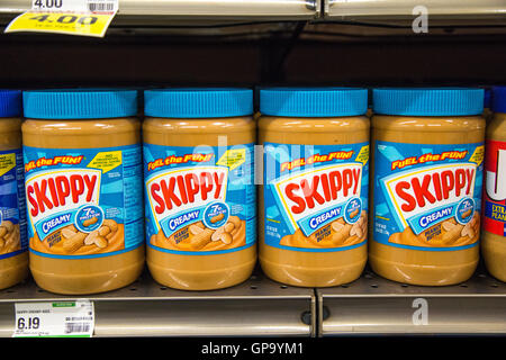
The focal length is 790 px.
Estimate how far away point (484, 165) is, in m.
0.718
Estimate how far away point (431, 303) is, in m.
0.676
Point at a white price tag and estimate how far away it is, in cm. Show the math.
Pixel: (54, 320)
Opposite edges: (16, 321), (93, 318)
Span in the image = √((93 - 16)² + (321 - 318)²) = 77 px
Physical span ≈ 6.6 cm
Depth = focal length × physical span / span in the image = 790 × 6.6 / 77 = 67.7 cm
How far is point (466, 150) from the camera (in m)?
0.682
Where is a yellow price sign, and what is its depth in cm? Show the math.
Pixel: (62, 23)
Opposite edges: (9, 24), (109, 23)
Span in the image = √((109 - 9)² + (24 - 23)²) = 100 px
Physical span ≈ 7.9 cm
Depth = focal length × physical span / span in the image = 790 × 7.9 / 100 = 62.4 cm
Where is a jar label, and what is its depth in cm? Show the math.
Pixel: (83, 200)
Opposite edges: (27, 201), (141, 200)
Span in the image = √((141 - 27)² + (201 - 200)²) = 114 px
Physical span ≈ 9.7 cm
Depth = focal length × physical span / span in the image = 790 × 9.7 / 114 = 67.2 cm
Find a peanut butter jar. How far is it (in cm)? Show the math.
Pixel: (83, 189)
Opposite edges: (79, 90), (88, 293)
Span in the image = √((88 - 79)² + (293 - 90)²) = 203 px
Physical span ≈ 17.3 cm
Depth = focal length × physical span / span in the image = 790 × 17.3 / 203 = 67.3 cm
